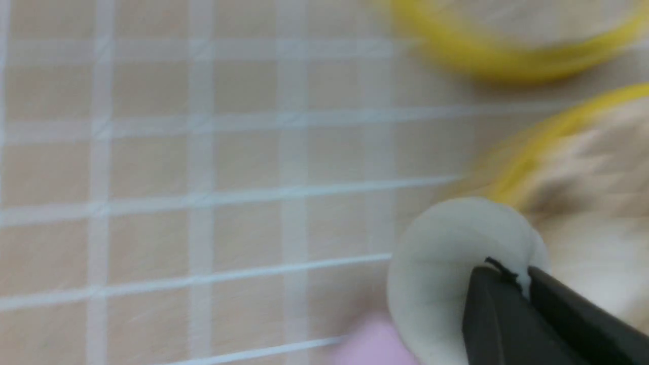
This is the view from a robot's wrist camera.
[request] Quick one: depth of the spot at (206, 87)? Use a full sentence.
[reply] In camera coordinates, the spot at (206, 87) has a depth of 0.248 m.
[request] Distance to the spot at (543, 76) exceeds distance to the spot at (18, 92) by how much? Use a full sentence.
[reply] Subtracting the depth of the spot at (18, 92) from that of the spot at (543, 76) gives 0.041 m.
[request] How far is the spot at (320, 40) from me, looking through this camera? Use a full sentence.
[reply] From where the picture was taken, the spot at (320, 40) is about 0.263 m away.
[request] What distance is the spot at (447, 159) from the camera at? Use a full sentence.
[reply] The range from the camera to the spot at (447, 159) is 0.268 m.
[request] Could you work out the distance between the spot at (543, 76) and the spot at (293, 55)? Use a full sentence.
[reply] The distance separating the spot at (543, 76) and the spot at (293, 55) is roughly 0.148 m.
